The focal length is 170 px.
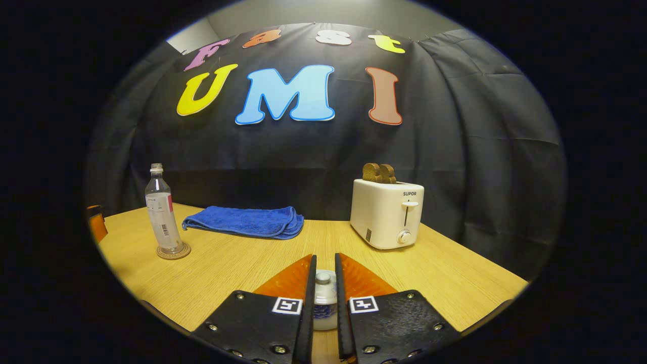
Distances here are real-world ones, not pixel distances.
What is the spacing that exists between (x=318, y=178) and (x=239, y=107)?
1.417 feet

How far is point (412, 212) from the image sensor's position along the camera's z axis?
30.8cm

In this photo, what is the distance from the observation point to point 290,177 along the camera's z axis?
0.533m

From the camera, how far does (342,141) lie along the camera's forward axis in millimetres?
530

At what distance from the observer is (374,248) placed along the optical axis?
1.114ft

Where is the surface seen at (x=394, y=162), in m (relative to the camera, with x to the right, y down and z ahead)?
(0.262, -0.102, 0.554)

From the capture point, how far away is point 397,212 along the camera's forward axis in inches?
12.05

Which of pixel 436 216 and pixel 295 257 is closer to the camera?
pixel 295 257

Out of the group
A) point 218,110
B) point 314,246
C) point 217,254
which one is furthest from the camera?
point 218,110

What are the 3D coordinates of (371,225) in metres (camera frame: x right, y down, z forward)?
(0.108, 0.102, 0.343)

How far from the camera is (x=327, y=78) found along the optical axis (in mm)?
499

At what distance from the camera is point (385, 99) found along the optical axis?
52.8cm

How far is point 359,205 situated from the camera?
1.420 feet

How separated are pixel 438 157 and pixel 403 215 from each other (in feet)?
1.335

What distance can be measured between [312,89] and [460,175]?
673 millimetres

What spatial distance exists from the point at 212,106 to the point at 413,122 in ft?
2.746

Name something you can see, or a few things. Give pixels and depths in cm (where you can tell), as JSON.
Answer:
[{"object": "wooden table", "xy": [454, 283]}, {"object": "folded blue towel", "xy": [245, 221], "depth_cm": 43.2}, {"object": "white toaster", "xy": [386, 212], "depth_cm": 31.2}, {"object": "lid", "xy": [323, 290]}, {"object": "bottle", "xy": [159, 212]}]
